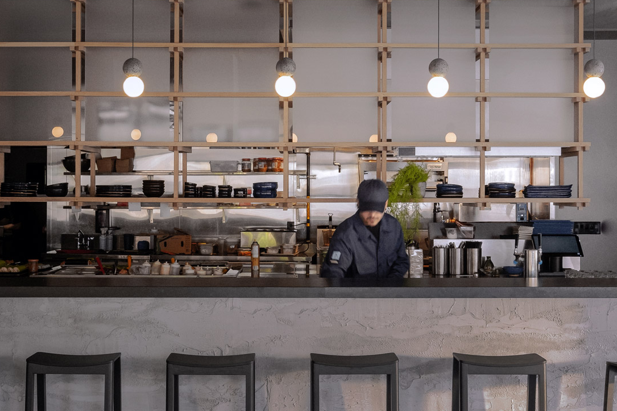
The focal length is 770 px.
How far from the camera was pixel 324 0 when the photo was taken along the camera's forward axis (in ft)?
21.1

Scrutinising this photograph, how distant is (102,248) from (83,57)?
1.73 metres

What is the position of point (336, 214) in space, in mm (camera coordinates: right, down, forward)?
(265, 84, 7440)

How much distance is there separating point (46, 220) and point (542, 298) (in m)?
4.82

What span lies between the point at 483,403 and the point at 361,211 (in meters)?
1.48

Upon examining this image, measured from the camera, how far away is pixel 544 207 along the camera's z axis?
803 centimetres

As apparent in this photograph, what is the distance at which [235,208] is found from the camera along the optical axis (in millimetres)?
7293

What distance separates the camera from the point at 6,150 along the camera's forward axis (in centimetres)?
670

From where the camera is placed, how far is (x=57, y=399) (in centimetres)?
412

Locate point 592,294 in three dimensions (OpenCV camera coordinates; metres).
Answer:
(1.45, 0.45, 3.98)

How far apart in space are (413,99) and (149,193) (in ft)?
7.87

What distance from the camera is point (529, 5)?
21.3 ft

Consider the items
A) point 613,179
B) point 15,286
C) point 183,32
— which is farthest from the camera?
point 613,179

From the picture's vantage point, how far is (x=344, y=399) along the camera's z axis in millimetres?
4154

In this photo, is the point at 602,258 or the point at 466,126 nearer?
the point at 466,126

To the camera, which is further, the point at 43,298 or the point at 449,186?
the point at 449,186

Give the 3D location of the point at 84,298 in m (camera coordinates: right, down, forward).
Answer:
(-1.20, 0.50, 4.10)

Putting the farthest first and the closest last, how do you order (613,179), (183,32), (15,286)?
(613,179) > (183,32) > (15,286)

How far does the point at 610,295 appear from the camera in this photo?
4.00 meters

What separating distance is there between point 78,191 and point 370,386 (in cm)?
341

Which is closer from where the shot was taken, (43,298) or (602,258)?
(43,298)

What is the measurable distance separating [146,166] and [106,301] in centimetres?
297

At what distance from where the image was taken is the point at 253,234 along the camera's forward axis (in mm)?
7140
